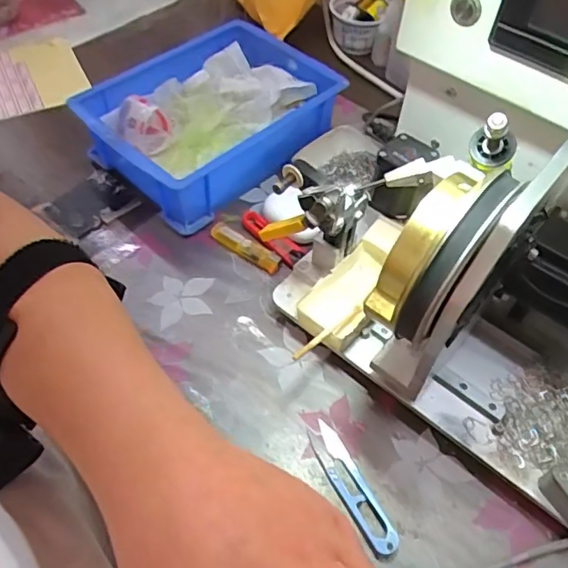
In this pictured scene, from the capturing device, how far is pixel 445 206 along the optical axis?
313mm

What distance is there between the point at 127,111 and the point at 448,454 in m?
0.49

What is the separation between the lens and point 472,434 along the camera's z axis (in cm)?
40.9

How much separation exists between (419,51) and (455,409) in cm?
26.8

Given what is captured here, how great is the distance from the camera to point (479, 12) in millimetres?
343

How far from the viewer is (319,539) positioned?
8.74 inches

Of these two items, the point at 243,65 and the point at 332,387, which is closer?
the point at 332,387

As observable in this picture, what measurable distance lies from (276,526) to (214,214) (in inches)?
15.63

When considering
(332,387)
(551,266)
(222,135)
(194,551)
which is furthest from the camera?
(222,135)

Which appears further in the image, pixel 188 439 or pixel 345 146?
pixel 345 146

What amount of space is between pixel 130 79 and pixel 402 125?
0.32 metres

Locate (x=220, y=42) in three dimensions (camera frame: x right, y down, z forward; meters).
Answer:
(-0.079, -0.297, 0.667)

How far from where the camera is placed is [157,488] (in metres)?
0.22

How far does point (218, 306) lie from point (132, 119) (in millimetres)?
242

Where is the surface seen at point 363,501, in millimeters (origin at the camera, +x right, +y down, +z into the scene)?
(59, 160, 397)

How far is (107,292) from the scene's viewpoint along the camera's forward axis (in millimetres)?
299

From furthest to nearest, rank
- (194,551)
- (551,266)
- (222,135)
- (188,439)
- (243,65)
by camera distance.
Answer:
1. (243,65)
2. (222,135)
3. (551,266)
4. (188,439)
5. (194,551)

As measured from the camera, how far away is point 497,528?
39.2cm

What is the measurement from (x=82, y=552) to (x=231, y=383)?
194 mm

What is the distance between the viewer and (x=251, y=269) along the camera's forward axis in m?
0.53

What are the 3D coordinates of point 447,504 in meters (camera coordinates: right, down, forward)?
(0.121, 0.164, 0.401)

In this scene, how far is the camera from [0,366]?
259mm
